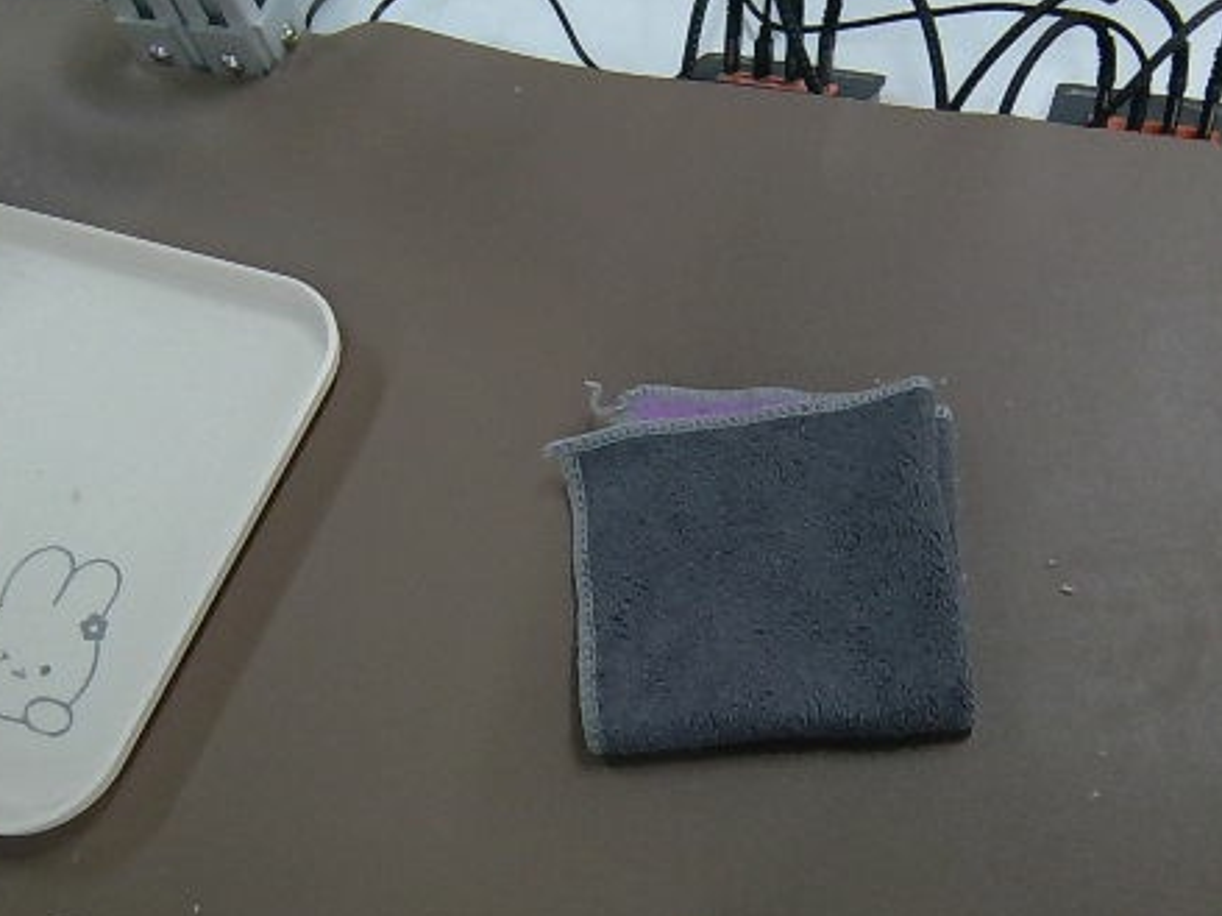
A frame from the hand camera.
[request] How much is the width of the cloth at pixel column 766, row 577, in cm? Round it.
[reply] Probably around 12 centimetres.
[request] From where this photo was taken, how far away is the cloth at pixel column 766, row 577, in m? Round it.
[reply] It's about 0.42 metres away.
